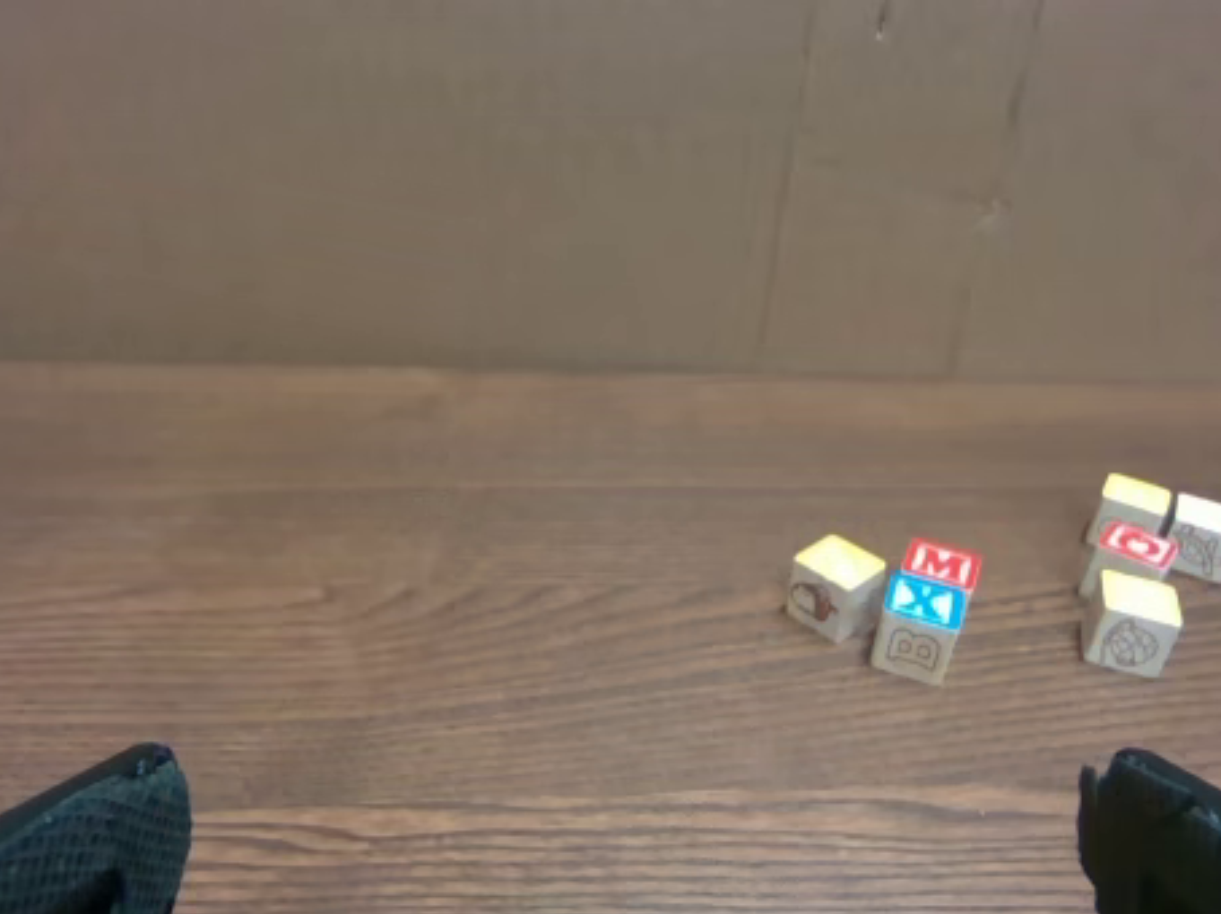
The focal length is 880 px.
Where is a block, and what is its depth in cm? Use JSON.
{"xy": [1130, 627], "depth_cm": 36.2}
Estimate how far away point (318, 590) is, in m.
0.387
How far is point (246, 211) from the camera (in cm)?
56.5
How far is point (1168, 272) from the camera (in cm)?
62.6
